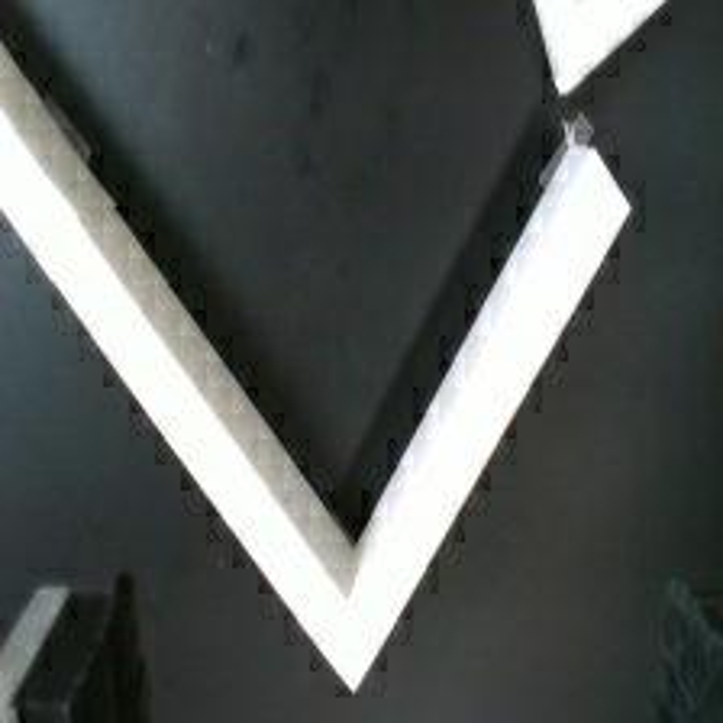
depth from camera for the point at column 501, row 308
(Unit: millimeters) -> 218
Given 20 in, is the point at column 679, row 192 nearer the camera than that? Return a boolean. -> true
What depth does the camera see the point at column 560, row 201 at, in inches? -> 8.3
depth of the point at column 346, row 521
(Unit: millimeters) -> 262
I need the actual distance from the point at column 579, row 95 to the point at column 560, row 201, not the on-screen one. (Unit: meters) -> 0.036
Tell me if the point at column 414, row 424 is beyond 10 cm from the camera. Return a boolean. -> true
